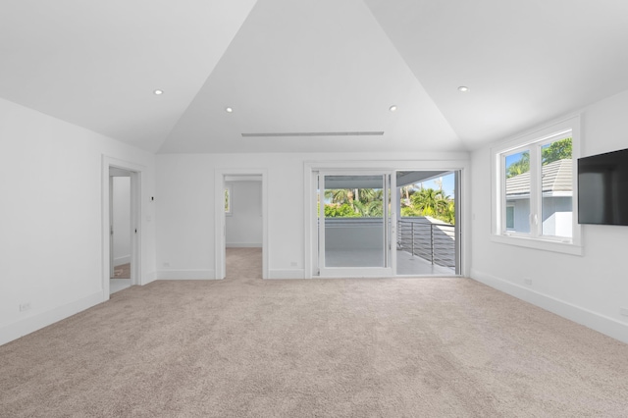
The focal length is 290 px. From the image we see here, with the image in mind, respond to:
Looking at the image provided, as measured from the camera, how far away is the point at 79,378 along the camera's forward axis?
2.18 m

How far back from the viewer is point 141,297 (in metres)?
4.29

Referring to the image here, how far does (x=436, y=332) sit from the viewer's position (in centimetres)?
298

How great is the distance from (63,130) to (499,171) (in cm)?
626

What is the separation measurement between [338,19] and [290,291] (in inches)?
143

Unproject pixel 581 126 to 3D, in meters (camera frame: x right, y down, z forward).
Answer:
(3.00, -0.93, 3.24)

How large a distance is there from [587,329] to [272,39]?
15.1 feet

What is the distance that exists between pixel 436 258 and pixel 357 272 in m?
2.78

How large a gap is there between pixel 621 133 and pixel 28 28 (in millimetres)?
5398

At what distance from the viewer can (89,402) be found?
1.89 meters

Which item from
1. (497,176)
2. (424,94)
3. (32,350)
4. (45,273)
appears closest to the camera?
(32,350)

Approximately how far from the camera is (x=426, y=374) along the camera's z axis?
2.20 metres

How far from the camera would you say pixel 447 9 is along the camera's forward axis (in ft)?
8.35

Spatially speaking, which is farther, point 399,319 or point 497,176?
point 497,176

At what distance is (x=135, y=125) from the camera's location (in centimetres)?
425

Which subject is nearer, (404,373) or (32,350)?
(404,373)

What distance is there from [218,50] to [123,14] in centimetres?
98

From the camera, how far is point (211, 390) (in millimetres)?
2016

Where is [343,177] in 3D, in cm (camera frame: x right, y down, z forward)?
(57, -61, 550)

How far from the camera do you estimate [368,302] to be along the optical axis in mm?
3949

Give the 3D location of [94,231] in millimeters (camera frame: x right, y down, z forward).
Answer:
(-3033, 305, 3990)

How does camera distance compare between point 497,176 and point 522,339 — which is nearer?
point 522,339

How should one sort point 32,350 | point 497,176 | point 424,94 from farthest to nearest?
point 497,176
point 424,94
point 32,350
